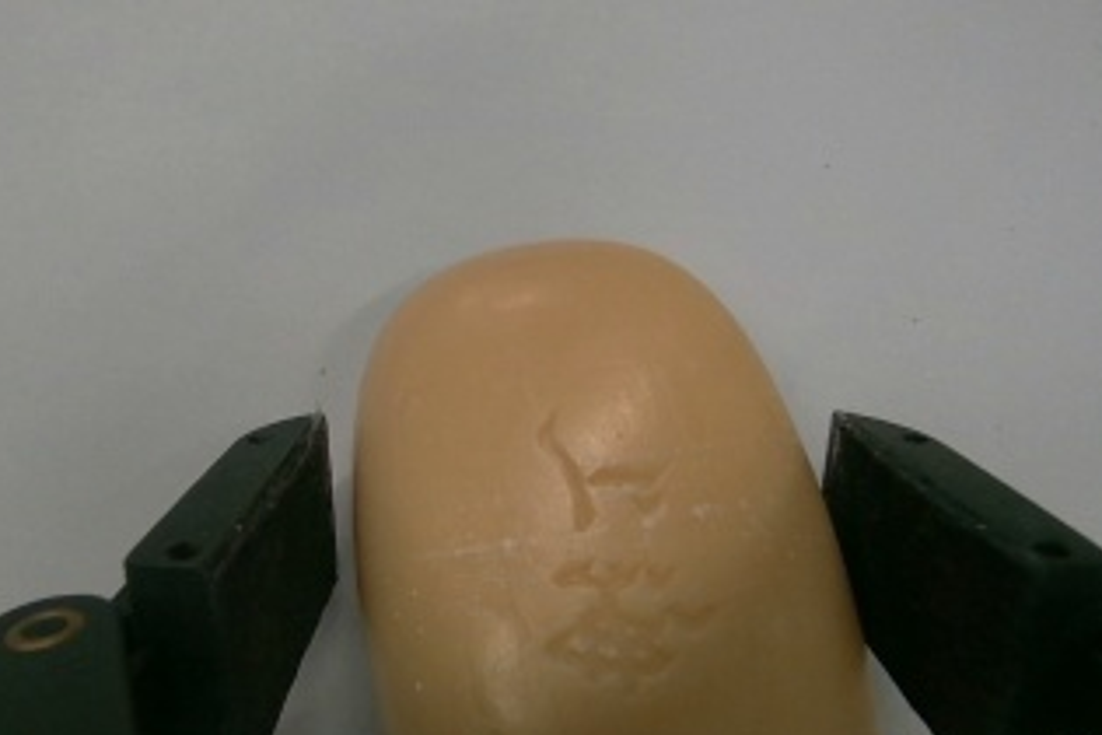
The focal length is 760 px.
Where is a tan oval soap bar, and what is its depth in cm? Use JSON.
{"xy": [617, 642], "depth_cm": 6.8}
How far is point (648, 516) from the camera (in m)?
0.07
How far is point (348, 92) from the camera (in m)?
0.14
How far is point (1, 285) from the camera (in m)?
0.12
